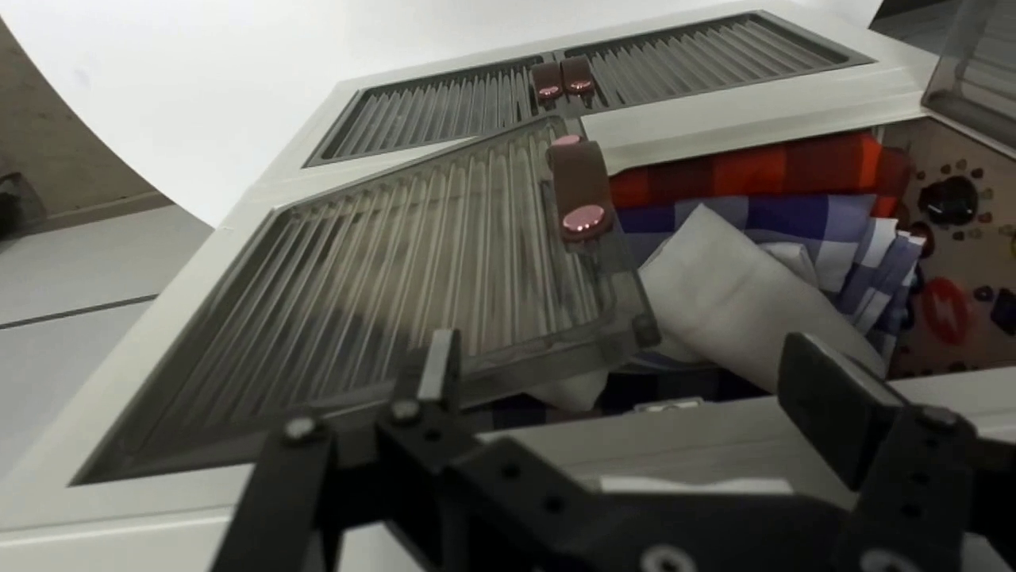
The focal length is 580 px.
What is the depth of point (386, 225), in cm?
32.7
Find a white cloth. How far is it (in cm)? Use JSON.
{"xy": [728, 299], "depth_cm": 33.8}
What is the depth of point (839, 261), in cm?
35.6
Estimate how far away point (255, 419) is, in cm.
21.0
